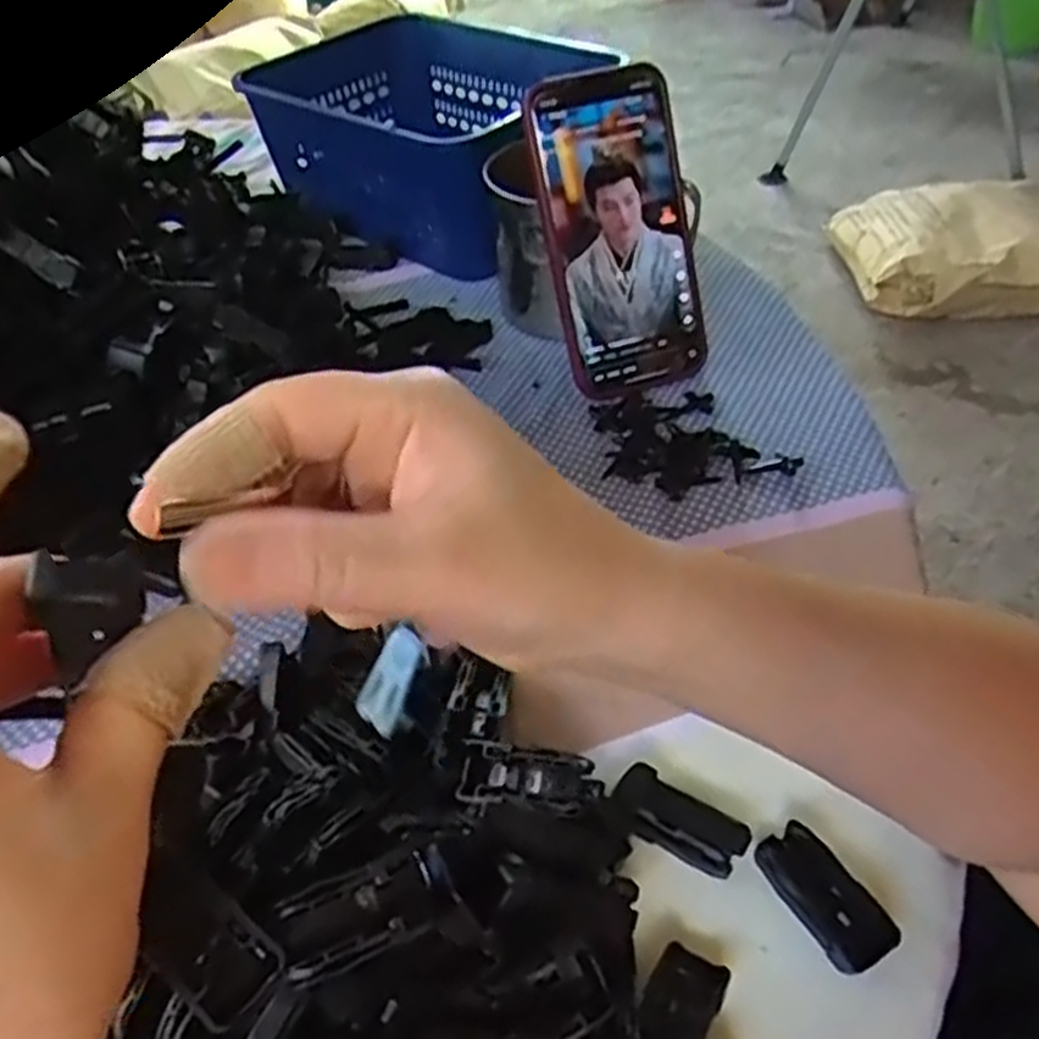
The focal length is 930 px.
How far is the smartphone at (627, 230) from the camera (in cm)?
48.5
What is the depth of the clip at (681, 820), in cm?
31.5
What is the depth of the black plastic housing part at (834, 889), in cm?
29.6
